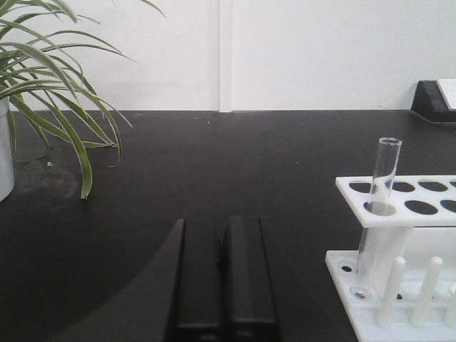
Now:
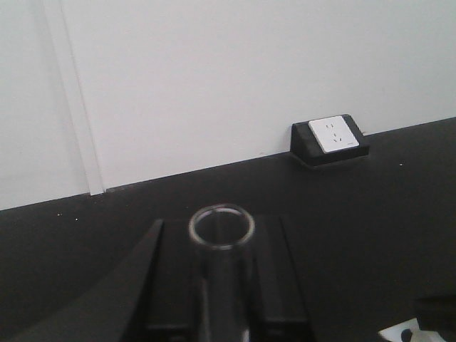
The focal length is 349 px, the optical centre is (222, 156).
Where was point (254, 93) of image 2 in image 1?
[385, 42]
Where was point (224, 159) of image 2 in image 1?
[341, 105]
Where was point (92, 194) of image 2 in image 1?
[221, 111]
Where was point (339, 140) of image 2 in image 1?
out of view
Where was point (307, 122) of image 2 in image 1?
[435, 80]
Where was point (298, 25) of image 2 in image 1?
out of view
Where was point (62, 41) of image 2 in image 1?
out of view
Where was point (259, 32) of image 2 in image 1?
out of view
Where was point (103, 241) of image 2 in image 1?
[230, 137]
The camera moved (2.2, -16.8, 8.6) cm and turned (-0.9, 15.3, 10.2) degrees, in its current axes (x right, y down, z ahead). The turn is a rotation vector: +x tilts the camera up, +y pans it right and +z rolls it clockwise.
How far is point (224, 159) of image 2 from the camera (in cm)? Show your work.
In image 1: (341, 105)
Lens distortion: small
Without the rotation = (341, 105) rotated by (0.9, -15.3, -10.2) degrees = (233, 91)
Parallax in y = 91 - 159 = -68 px
Pixels from centre = 91 - 156 = -65 px
Depth = (focal length * move down - pixels from centre * move ahead) / parallax = (349 * (-16.8) - (-65) * 8.6) / (-68) = (-5863.2 - (-559)) / (-68) = -5304.2 / (-68) = 78.0 cm
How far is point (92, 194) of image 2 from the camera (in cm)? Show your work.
In image 1: (221, 111)
Lens distortion: small
Without the rotation = (221, 111) rotated by (0.9, -15.3, -10.2) degrees = (117, 113)
Parallax in y = 113 - 194 = -81 px
Pixels from centre = 113 - 156 = -43 px
Depth = (focal length * move down - pixels from centre * move ahead) / parallax = (349 * (-16.8) - (-43) * 8.6) / (-81) = (-5863.2 - (-369.8)) / (-81) = -5493.4 / (-81) = 67.8 cm
